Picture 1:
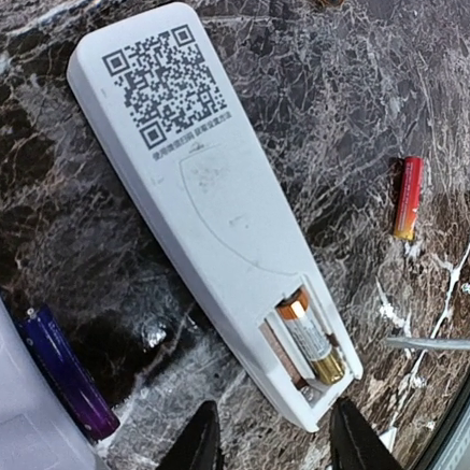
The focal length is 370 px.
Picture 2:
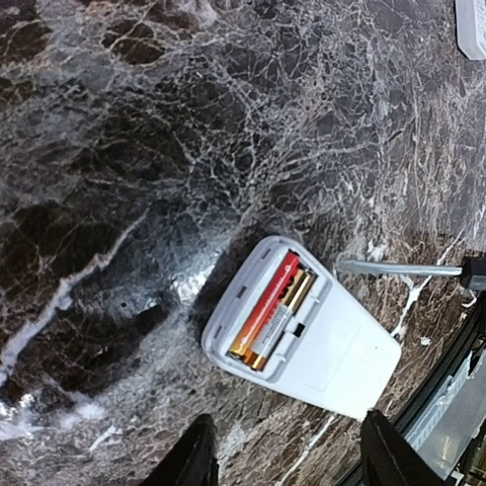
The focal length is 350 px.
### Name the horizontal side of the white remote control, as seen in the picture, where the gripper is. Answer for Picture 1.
right

